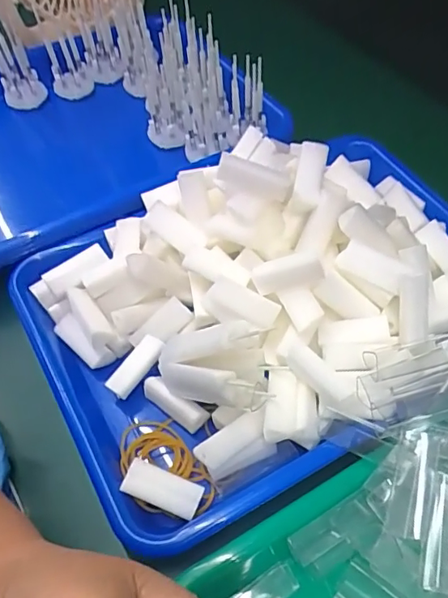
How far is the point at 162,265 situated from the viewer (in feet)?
1.158

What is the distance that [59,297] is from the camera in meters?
0.375

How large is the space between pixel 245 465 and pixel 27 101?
42.0cm

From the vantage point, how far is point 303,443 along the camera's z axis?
0.984 ft

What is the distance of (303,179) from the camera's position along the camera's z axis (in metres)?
0.350

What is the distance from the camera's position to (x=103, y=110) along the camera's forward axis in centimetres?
55.3

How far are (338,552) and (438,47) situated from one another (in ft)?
3.851

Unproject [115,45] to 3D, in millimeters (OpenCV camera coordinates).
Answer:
(-104, -244, 559)

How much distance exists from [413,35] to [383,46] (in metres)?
0.065

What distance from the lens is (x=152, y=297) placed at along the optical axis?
14.89 inches

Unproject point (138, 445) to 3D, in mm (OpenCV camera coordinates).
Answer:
(-54, 96, 323)

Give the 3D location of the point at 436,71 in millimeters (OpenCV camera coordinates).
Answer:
(490, -505, 1214)

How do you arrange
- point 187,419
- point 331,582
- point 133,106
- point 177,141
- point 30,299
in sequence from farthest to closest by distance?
point 133,106
point 177,141
point 30,299
point 187,419
point 331,582

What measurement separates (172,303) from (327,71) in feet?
2.987

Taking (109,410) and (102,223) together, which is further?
(102,223)

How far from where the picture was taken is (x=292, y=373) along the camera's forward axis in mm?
314

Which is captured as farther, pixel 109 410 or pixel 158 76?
pixel 158 76

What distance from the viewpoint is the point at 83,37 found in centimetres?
55.2

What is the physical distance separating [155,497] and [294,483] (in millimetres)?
81

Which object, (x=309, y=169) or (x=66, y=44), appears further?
(x=66, y=44)

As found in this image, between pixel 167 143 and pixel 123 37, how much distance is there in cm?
13.7

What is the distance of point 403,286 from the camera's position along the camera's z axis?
30.6cm

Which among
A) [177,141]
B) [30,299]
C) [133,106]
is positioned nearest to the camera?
[30,299]
